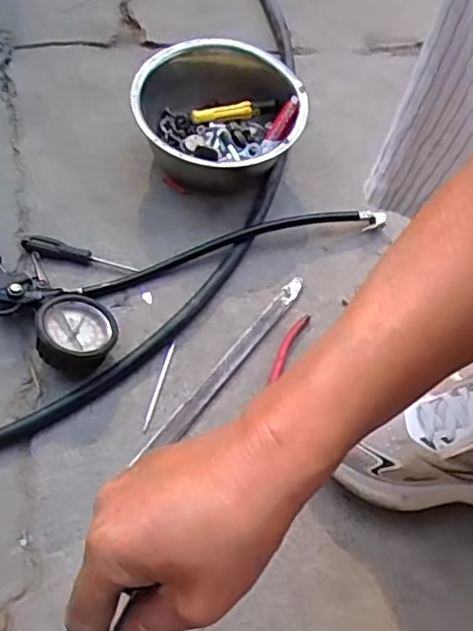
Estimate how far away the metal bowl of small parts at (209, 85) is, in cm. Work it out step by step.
Endpoints: (131, 112), (309, 112)
Real size: about 20.3 cm
Size in pixels = 309 - 131 = 178 px
Focal length: about 600 px
Distance from the camera = focal length * real size / size in pixels = 600 * 20.3 / 178 = 68.4 cm
